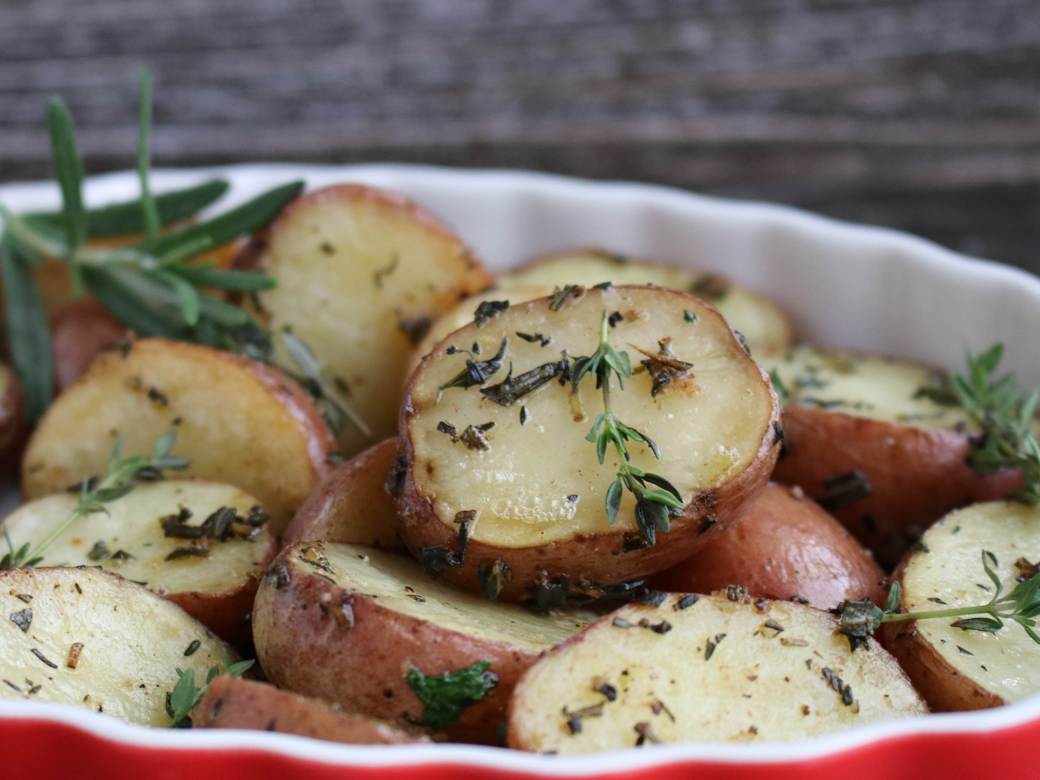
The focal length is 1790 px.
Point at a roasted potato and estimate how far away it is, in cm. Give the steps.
Pixel: (704, 680)
Opposite edges: (512, 697), (896, 668)
Size in the image = sqrt((896 - 512)^2 + (697 - 668)^2) = 385 px
Real size: about 5.0 cm
Depth = focal length * real size / size in the image = 1790 * 5.0 / 385 = 23.2 cm
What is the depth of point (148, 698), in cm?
24.8
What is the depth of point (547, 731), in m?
0.224
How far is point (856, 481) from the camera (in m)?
0.291
